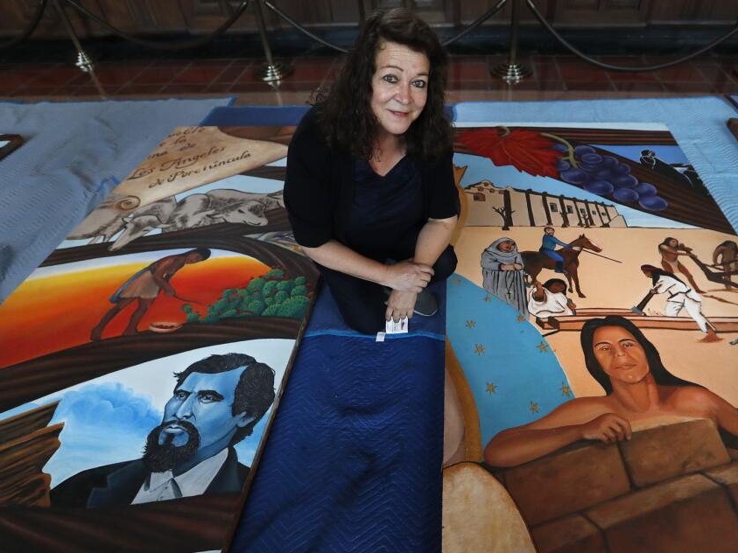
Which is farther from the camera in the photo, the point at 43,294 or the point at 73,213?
the point at 73,213

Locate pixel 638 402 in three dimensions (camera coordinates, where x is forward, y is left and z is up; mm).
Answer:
(1604, -937, -435)

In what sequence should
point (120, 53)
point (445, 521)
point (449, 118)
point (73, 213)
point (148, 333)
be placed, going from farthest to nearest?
point (120, 53)
point (73, 213)
point (148, 333)
point (449, 118)
point (445, 521)

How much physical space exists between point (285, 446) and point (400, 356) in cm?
54

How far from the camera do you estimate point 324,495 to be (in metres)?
1.61

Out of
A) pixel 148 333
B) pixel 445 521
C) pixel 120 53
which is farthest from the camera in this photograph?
pixel 120 53

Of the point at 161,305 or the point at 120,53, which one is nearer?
the point at 161,305

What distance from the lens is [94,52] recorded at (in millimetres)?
5289

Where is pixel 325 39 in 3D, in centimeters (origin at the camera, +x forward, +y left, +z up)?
(493, 39, 228)

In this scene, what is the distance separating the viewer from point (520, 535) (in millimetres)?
1377

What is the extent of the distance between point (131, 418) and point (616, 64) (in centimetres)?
443

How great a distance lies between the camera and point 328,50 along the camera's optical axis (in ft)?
16.0

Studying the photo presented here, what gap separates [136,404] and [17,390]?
50 cm

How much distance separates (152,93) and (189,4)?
1242 mm

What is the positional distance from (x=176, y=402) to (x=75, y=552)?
1.71 feet

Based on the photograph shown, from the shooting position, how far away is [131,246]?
2.65m

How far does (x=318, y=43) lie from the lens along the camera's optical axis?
4946 mm

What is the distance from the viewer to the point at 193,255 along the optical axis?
253 centimetres

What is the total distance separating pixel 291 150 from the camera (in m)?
1.61

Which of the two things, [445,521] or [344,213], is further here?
[344,213]

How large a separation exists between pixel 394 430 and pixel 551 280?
3.12 feet

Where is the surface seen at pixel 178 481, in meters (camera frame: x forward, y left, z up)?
(1.69, 0.61, -0.68)

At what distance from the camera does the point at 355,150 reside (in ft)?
5.25
